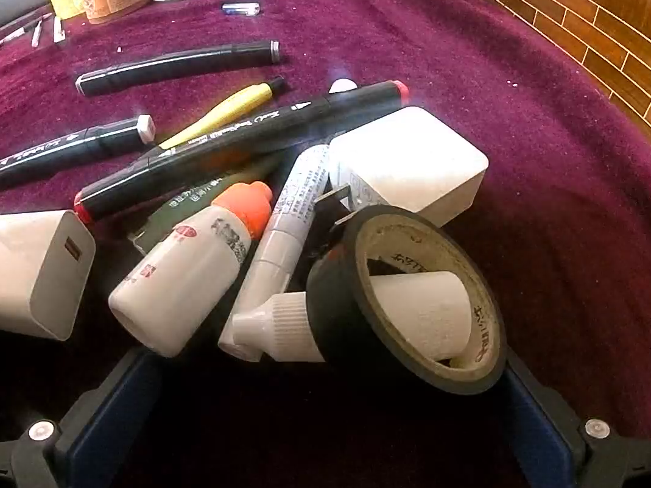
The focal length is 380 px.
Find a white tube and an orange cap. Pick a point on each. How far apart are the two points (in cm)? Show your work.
White tube: pixel (281, 245), depth: about 12.2 cm
Orange cap: pixel (247, 201), depth: about 12.8 cm
Offset across the image: about 2.0 cm
Depth offset = 12.8 - 12.2 = 0.6 cm
Distance = sqrt(offset across the image^2 + depth offset^2) = sqrt(2.0^2 + 0.6^2) = 2.1 cm
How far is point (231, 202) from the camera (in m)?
0.126
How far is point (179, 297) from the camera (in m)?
0.103
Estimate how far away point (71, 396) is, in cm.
10.2
